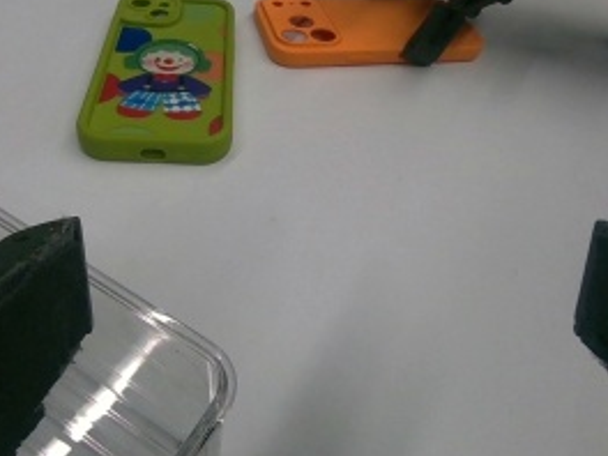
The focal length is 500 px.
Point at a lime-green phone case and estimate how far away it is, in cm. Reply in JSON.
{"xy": [153, 116], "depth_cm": 25.1}
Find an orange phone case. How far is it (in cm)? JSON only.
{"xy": [318, 31], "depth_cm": 32.9}
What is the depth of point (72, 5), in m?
0.335
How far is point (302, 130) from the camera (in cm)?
27.6
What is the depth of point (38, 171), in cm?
23.3
